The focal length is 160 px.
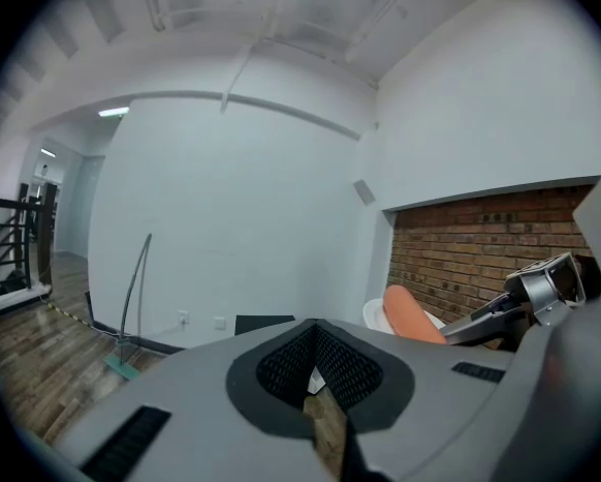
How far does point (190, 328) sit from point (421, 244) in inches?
70.14

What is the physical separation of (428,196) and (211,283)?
153.8cm

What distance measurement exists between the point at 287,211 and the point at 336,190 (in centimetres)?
44.4

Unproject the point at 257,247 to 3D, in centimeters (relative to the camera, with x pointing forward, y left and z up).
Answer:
(107.6, 30.0, -4.7)

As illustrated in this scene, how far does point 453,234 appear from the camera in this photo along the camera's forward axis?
689 millimetres

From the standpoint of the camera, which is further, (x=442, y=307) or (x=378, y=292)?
(x=378, y=292)

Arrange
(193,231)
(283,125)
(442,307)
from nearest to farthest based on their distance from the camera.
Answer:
(442,307)
(193,231)
(283,125)

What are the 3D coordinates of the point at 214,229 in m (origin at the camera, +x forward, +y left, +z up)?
(1.000, 0.589, 0.081)

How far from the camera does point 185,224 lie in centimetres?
94.8

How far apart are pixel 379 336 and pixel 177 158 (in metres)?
1.426

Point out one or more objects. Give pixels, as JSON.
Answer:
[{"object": "plate", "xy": [378, 311]}]

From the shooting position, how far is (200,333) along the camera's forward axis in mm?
964

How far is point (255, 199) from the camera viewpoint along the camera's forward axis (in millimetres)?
1068

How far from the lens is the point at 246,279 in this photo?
3.464ft

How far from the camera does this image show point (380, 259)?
3.837 ft

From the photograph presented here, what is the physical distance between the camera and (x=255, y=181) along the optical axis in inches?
41.91

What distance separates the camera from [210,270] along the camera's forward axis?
39.15 inches

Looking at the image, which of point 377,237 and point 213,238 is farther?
point 377,237
